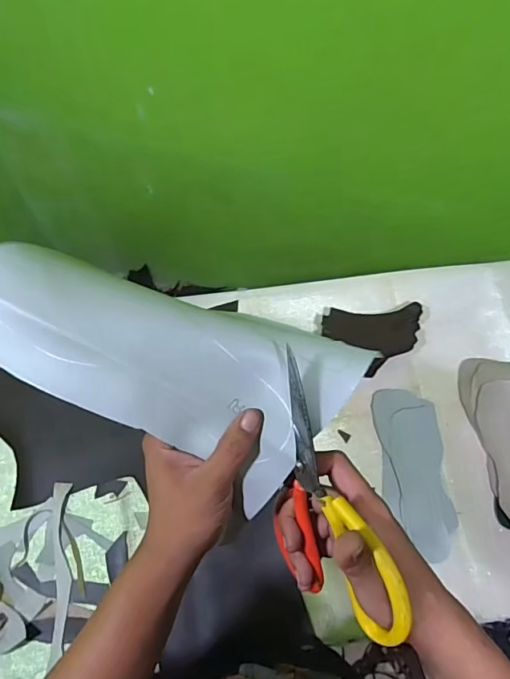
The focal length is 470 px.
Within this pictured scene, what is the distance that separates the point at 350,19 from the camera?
0.927m

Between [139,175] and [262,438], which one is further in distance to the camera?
[139,175]

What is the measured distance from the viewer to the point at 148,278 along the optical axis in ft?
5.298

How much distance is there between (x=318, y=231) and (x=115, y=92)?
0.598 metres

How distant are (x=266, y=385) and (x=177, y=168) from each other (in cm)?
105.9

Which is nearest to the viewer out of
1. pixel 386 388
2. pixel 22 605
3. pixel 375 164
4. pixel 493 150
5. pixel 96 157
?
pixel 22 605

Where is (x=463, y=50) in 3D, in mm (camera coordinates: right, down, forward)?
(358, -493, 897)

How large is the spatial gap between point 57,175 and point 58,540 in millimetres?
997

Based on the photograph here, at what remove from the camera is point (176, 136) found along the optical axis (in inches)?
44.99

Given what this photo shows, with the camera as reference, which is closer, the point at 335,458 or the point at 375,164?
the point at 335,458

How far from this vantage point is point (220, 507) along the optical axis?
31.9 centimetres

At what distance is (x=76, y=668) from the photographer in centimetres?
30.2

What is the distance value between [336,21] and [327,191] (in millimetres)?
358

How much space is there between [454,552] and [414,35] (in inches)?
34.75

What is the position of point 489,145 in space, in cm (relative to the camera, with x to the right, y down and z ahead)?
(47.2, -38.4, 102.5)

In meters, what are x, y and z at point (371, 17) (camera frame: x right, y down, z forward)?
(0.204, -0.561, 0.916)

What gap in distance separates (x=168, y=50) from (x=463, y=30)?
0.519 metres

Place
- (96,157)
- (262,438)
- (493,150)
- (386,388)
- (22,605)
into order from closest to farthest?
(262,438)
(22,605)
(386,388)
(493,150)
(96,157)

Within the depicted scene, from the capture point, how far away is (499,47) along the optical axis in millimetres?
858

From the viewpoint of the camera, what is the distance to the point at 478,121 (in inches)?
38.92

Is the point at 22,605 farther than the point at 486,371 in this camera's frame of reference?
No

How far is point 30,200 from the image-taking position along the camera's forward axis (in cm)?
137.4

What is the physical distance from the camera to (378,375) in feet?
2.663
